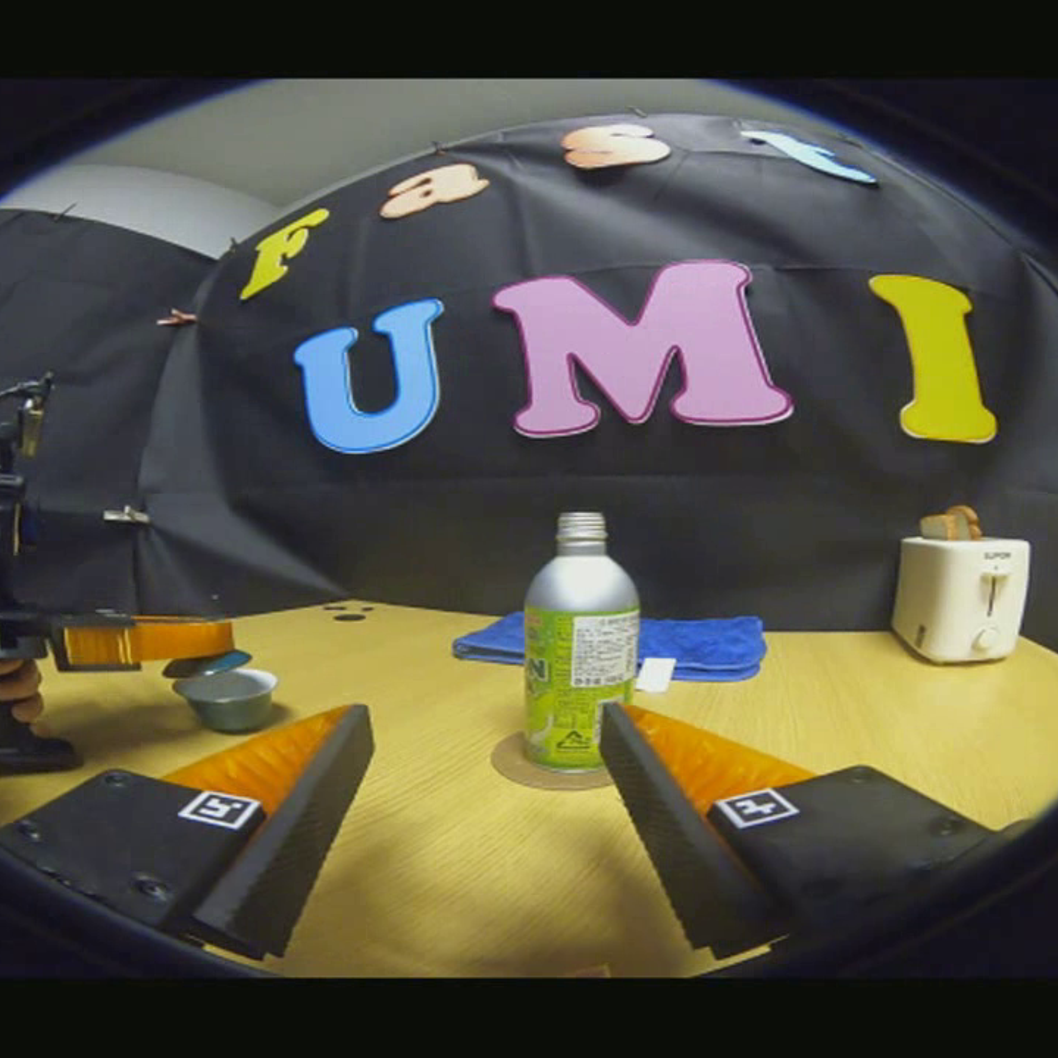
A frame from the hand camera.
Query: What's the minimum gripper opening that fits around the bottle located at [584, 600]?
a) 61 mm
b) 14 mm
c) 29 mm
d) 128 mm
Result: a
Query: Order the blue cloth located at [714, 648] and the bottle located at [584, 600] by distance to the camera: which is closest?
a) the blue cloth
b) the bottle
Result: b
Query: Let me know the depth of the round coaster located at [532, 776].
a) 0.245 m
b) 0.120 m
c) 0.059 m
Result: a
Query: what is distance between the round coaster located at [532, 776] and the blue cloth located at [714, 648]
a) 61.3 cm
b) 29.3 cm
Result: b
